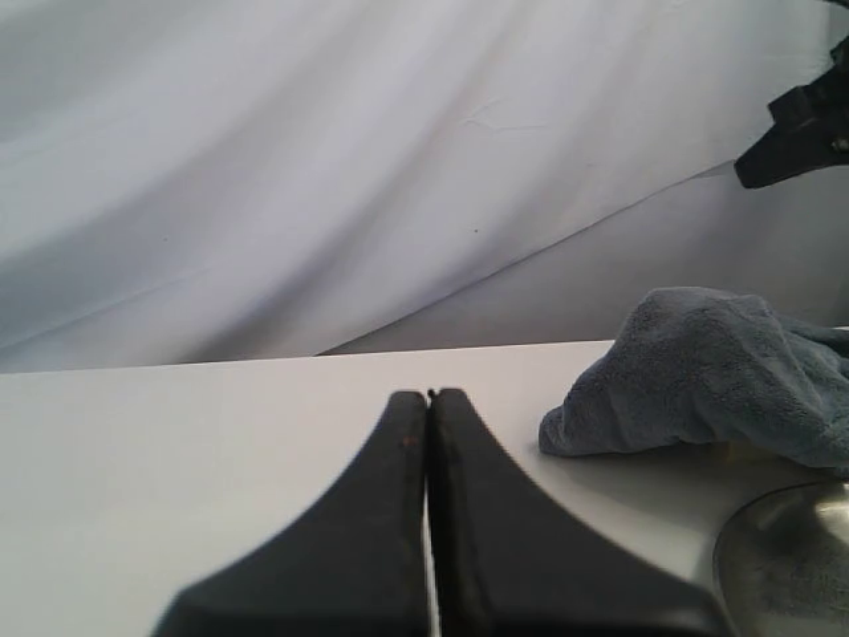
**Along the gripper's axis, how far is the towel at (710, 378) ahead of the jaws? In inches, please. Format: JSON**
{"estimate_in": 7.3}

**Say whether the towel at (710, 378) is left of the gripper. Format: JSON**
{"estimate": false}

